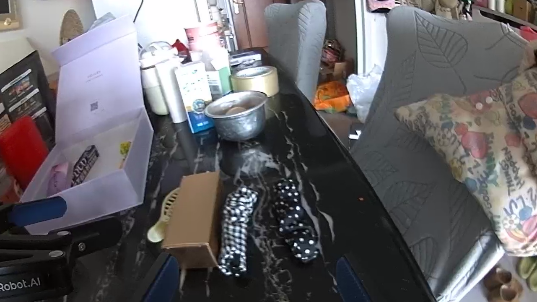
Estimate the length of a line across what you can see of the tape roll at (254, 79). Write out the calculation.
Actual span ≈ 9.9 cm
Opposite edges: (231, 81), (278, 81)
Span in pixels = 278 - 231 = 47 px
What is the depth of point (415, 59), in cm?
36.5
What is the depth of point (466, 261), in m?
0.25
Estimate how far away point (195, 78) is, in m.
0.39
